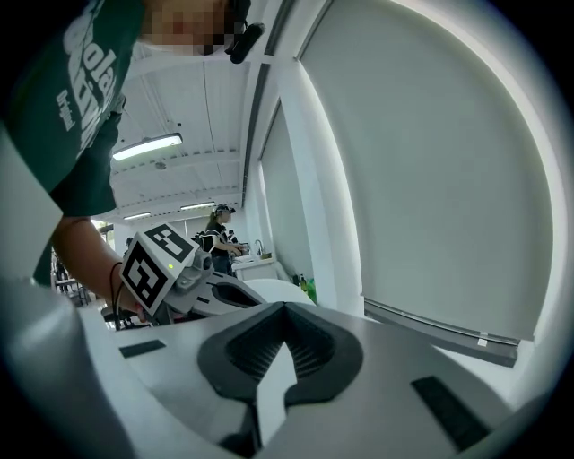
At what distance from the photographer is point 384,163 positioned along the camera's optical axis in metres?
0.46

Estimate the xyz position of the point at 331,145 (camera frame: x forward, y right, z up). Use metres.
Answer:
(0.678, 0.249, 0.491)

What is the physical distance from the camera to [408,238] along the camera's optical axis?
1.367 ft

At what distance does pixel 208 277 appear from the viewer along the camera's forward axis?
0.17 metres

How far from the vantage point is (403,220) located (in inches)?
16.96

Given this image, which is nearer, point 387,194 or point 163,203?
point 387,194

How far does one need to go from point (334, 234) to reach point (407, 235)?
0.32 meters

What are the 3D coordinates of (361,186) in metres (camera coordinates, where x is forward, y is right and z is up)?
(0.595, 0.362, 0.223)

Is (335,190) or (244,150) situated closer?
(335,190)

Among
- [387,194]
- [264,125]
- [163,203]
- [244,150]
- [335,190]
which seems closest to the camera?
[387,194]

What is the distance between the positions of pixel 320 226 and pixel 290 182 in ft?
2.63

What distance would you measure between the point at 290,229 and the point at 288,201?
0.31 meters

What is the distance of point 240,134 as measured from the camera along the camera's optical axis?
1.91 meters

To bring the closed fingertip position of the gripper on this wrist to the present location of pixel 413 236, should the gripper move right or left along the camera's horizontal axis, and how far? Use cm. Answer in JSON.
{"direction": "right", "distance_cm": 47.6}

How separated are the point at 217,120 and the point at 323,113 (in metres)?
1.72

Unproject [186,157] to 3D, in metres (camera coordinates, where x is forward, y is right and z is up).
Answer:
(2.030, -1.903, 1.408)

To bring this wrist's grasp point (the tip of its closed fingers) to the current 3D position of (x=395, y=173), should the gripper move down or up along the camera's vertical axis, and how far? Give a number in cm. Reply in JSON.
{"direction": "up", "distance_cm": 28.0}

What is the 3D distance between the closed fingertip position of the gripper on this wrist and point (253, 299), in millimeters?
80

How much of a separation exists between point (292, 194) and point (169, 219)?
383.0 centimetres

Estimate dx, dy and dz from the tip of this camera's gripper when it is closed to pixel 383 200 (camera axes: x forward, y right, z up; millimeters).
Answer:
(394, 415, 186)

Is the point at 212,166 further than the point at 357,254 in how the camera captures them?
Yes

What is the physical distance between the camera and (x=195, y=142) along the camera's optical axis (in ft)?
5.82

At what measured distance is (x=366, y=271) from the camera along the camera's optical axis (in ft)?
2.07

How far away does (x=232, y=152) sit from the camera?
2.30 meters

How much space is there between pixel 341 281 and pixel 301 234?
68.1cm

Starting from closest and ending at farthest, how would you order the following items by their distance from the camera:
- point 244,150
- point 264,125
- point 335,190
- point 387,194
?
1. point 387,194
2. point 335,190
3. point 264,125
4. point 244,150

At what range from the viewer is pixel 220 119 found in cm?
150.2
